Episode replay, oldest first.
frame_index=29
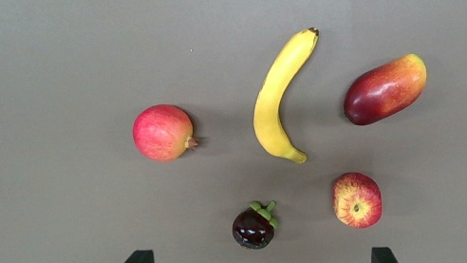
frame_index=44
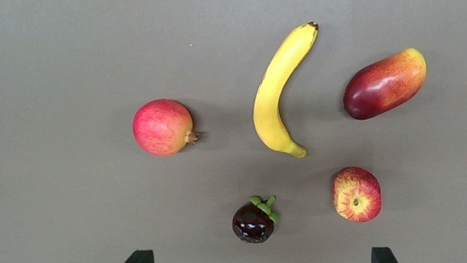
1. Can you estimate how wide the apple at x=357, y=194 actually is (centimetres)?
about 6.5 centimetres
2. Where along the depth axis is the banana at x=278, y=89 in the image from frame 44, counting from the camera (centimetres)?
about 49.2 centimetres
